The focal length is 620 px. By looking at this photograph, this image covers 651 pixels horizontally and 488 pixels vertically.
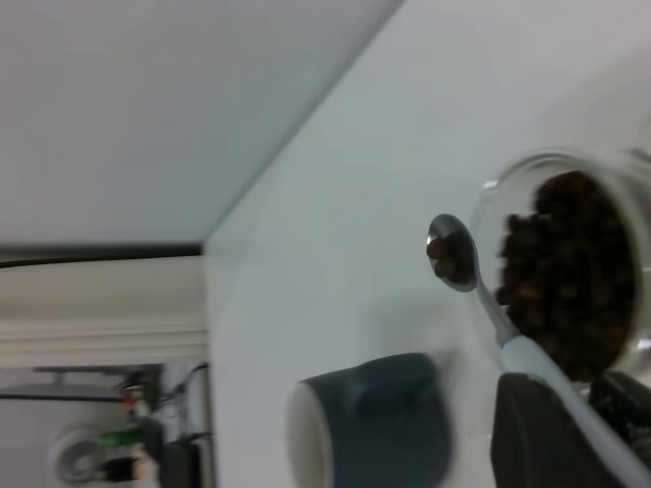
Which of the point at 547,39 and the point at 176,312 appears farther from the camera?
the point at 176,312

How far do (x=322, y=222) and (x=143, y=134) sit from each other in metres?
0.199

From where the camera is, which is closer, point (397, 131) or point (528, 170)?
point (528, 170)

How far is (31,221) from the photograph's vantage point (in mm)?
818

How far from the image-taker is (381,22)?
1.528ft

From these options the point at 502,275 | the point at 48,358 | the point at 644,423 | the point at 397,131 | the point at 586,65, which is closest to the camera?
the point at 644,423

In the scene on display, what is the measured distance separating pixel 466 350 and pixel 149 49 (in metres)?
0.320

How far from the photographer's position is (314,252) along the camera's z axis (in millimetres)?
590

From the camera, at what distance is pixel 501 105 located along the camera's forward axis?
0.350 m

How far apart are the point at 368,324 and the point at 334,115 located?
189 mm

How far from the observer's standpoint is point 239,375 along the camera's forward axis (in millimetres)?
823

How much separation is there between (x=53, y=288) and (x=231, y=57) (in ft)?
1.874

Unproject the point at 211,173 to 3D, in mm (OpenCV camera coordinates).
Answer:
(-127, -90, 721)

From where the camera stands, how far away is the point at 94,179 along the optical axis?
0.703 meters

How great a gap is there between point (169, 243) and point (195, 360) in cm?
20.3

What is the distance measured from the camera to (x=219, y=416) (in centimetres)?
92.8

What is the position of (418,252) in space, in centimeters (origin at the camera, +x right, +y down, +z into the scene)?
(6.8, 0.2, 42.9)

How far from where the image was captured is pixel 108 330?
0.935 meters

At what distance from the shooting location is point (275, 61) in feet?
1.656

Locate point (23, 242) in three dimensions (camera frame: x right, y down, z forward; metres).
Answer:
(-0.428, -0.011, 0.902)

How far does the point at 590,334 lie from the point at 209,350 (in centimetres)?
81.1

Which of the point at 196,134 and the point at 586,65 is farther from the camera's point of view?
the point at 196,134

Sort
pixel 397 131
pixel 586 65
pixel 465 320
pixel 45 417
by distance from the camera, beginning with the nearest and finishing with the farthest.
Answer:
pixel 586 65 < pixel 465 320 < pixel 397 131 < pixel 45 417
